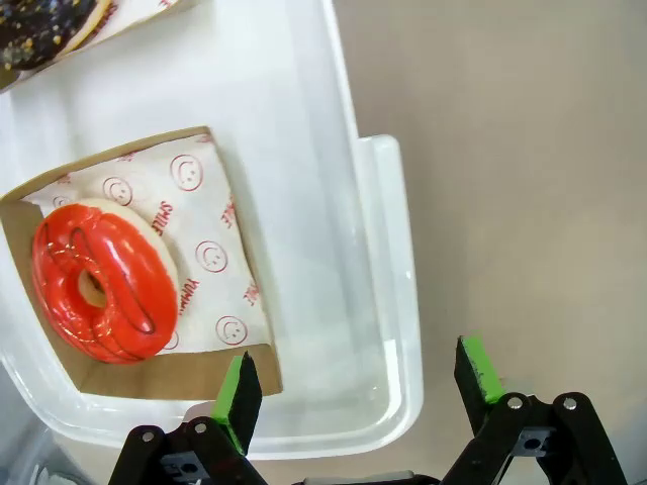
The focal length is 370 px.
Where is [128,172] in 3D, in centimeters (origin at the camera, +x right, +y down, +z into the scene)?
(-9.5, -3.7, 16.0)

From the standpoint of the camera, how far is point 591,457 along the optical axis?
0.202ft

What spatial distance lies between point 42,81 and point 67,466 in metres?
0.374

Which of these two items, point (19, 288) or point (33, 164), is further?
point (19, 288)

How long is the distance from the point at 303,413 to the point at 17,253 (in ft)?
0.638

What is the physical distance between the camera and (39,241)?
149 millimetres

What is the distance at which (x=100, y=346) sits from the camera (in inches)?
6.48

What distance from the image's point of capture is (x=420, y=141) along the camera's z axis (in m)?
0.168

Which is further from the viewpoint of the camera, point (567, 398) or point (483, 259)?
point (483, 259)

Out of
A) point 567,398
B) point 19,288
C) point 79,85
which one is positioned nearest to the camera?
point 567,398

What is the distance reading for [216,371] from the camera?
0.194m

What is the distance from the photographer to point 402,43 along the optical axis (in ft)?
0.497

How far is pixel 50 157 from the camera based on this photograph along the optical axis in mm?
161

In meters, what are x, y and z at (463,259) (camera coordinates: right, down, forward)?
(0.077, 0.006, 0.189)

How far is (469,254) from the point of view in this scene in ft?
0.617

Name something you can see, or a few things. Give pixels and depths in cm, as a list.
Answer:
- red-glazed donut (105,283): 15.4 cm

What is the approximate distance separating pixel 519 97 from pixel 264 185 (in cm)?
13.6

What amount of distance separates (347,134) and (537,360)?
0.646ft
